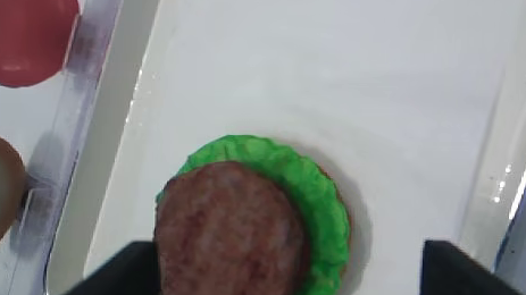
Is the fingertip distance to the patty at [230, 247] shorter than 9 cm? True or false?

False.

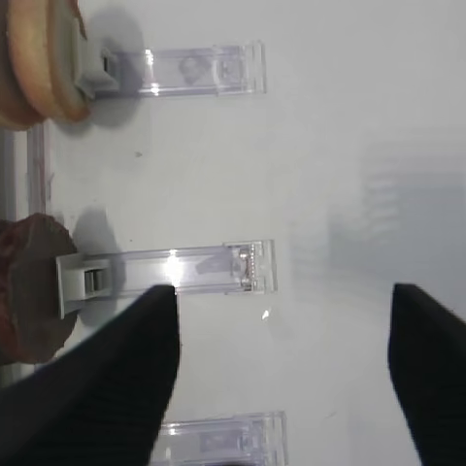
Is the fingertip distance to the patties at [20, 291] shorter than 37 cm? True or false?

True.

